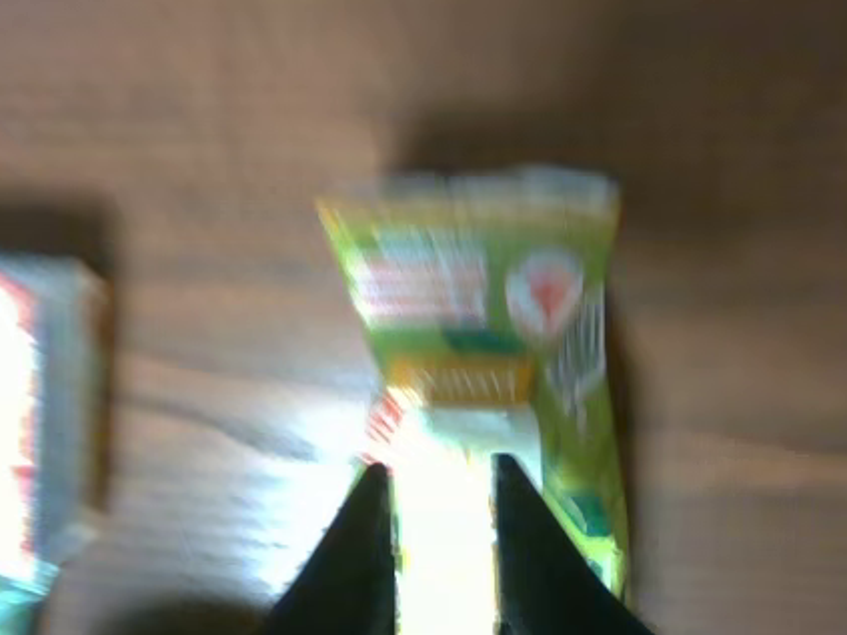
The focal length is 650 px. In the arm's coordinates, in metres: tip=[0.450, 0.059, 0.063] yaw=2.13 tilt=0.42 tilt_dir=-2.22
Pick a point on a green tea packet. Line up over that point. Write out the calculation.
Green tea packet: pixel (471, 253)
Where the gripper would land: (470, 408)
Offset right in the picture ≈ 0.003 m
Offset up in the picture ≈ 0.038 m
Picture right, in the arm's axes = (cos(yaw), sin(yaw)) = (cos(2.13), sin(2.13)) = (-0.531, 0.848)
Picture up, in the arm's axes = (-sin(yaw), cos(yaw)) = (-0.848, -0.531)
Move = offset right × picture right + offset up × picture up = 0.003 × (-0.531, 0.848) + 0.038 × (-0.848, -0.531) = (-0.034, -0.018) m
Target = tip + move = (0.450, 0.059) + (-0.034, -0.018) = (0.416, 0.041) m
Distance to move = √((-0.034)² + (-0.018)²) = 0.038 m
Lined up already (within 0.02 m)? 0.038 ≥ 0.02, so no
